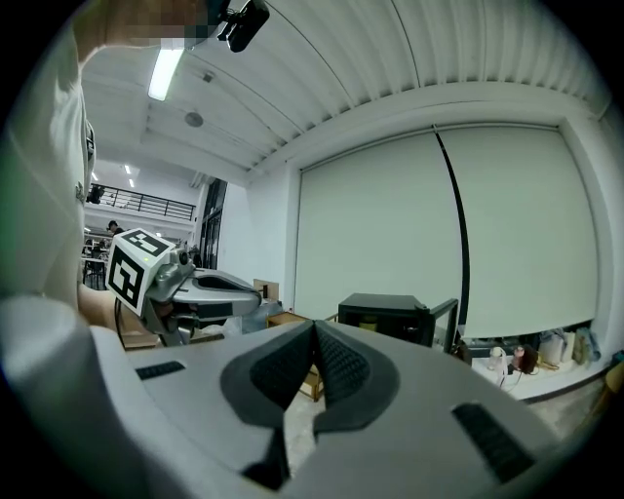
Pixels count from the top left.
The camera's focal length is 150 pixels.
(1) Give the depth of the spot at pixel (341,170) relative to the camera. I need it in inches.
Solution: Close to 65.6in.
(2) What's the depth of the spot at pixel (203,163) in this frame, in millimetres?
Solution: Close to 1925mm.
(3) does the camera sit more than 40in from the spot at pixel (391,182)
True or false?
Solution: True.
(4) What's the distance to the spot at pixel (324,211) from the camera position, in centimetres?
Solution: 175.2cm.
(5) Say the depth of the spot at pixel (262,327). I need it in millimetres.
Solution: Close to 1406mm.
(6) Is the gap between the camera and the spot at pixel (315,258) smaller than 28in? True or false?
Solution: False.
